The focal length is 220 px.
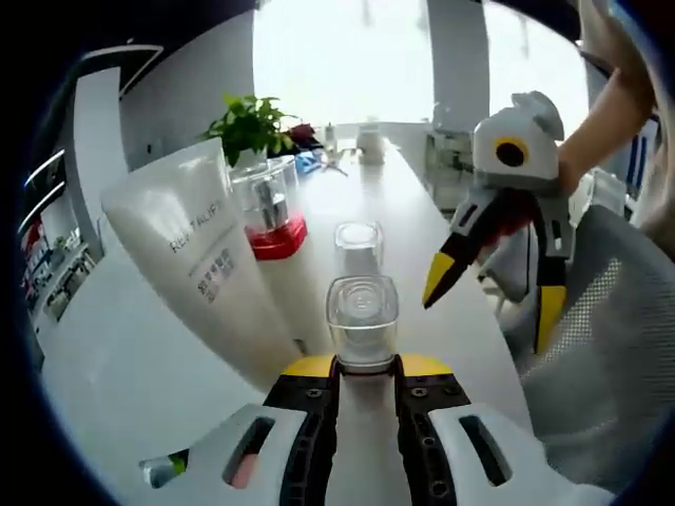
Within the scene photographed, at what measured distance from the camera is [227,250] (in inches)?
3.04

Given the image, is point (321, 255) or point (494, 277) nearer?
point (321, 255)

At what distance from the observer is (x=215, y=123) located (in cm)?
57.5

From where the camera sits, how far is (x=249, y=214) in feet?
0.333

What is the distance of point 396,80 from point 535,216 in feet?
7.188

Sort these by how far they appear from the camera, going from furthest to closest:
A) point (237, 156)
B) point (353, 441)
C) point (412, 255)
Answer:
1. point (237, 156)
2. point (412, 255)
3. point (353, 441)

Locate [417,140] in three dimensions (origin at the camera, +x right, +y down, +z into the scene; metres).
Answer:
(0.554, -1.136, 1.877)

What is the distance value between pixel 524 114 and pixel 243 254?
0.205 meters

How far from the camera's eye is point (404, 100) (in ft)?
5.585

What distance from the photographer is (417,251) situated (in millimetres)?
314

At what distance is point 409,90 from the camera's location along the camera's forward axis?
1.634m

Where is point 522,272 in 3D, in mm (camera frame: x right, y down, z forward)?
(587, 47, 647)

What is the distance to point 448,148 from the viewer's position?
5.519 feet

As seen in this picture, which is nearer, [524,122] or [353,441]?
[524,122]

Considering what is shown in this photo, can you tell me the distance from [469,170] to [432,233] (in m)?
1.826

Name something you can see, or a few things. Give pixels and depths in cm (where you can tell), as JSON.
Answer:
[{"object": "clear-capped bottle", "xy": [363, 318]}, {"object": "potted plant", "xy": [251, 124], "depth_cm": 62.9}]

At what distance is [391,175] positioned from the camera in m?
0.635

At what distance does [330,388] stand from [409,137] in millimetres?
2218
